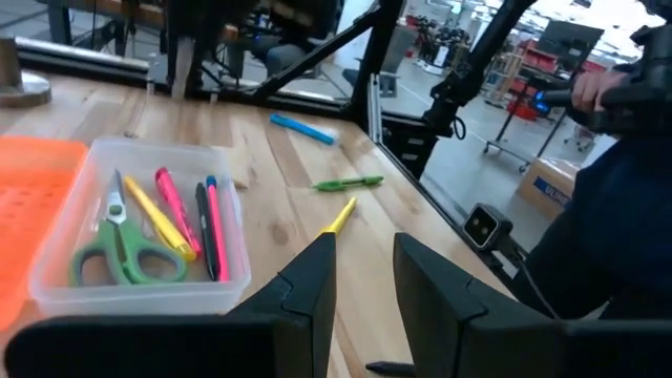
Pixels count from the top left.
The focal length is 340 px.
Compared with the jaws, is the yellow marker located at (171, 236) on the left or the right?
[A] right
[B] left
[B]
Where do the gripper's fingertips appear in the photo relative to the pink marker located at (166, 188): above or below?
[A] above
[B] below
[B]
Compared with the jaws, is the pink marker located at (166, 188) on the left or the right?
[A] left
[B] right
[A]
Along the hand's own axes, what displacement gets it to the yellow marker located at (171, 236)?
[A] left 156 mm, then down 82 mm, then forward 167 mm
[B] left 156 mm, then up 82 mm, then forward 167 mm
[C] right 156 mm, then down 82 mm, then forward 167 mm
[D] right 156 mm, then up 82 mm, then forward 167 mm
[A]
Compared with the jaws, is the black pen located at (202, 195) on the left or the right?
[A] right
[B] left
[B]
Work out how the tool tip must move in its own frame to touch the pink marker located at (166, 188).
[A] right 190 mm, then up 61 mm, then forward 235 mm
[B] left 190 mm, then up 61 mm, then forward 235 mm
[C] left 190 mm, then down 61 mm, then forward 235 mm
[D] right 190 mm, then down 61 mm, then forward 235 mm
[C]
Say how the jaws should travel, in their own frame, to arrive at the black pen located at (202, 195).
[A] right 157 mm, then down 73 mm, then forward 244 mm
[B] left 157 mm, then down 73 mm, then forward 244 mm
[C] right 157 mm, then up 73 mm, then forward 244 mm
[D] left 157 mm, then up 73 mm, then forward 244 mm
[B]
